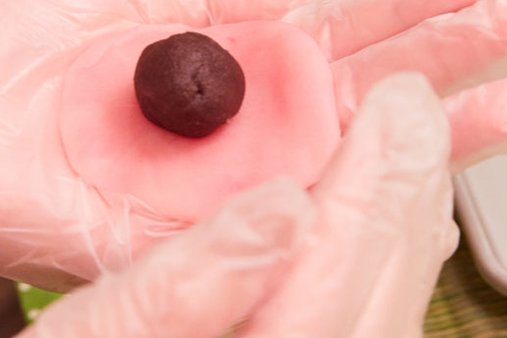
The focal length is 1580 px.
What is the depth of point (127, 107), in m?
0.379
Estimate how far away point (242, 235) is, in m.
0.321
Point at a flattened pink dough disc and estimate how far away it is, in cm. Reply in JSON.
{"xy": [217, 158], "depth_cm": 37.1}
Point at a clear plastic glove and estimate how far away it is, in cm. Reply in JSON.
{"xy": [14, 104], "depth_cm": 37.8}
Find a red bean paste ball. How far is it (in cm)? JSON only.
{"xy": [188, 85], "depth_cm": 35.7}
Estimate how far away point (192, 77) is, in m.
0.359
